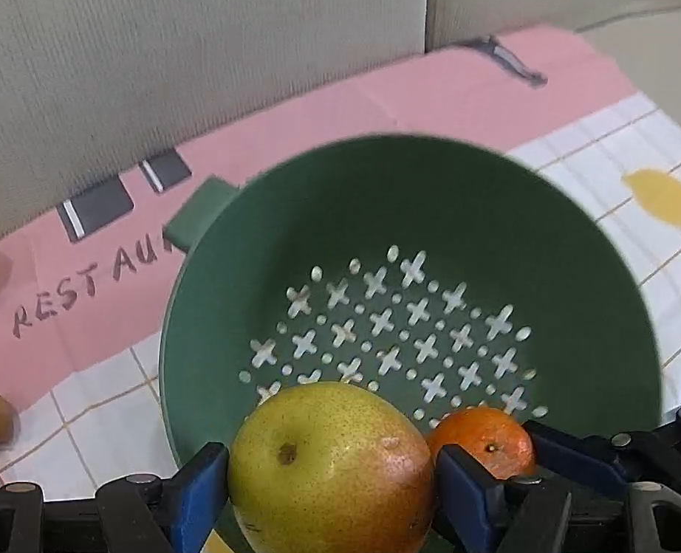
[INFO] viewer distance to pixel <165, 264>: 285 millimetres
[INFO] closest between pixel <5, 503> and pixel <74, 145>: Pixel <5, 503>
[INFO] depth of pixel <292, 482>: 119 millimetres
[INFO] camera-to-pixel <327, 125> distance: 346 millimetres
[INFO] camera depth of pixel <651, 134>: 374 millimetres
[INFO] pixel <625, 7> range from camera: 496 millimetres
